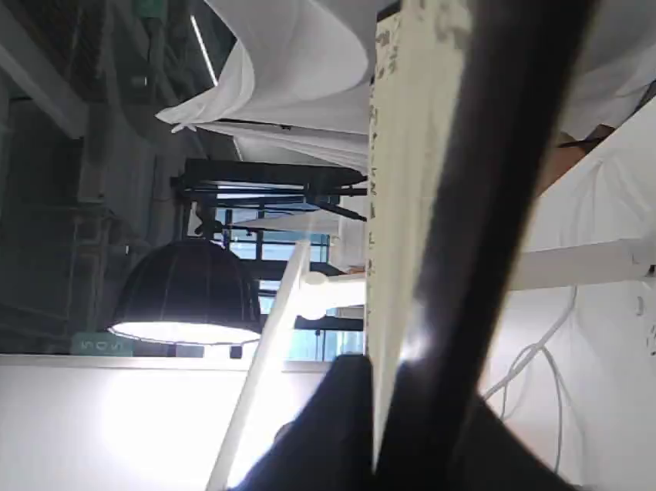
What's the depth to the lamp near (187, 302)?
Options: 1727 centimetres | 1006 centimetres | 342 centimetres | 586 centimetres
342 centimetres
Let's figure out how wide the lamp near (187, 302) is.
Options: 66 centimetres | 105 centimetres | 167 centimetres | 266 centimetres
66 centimetres
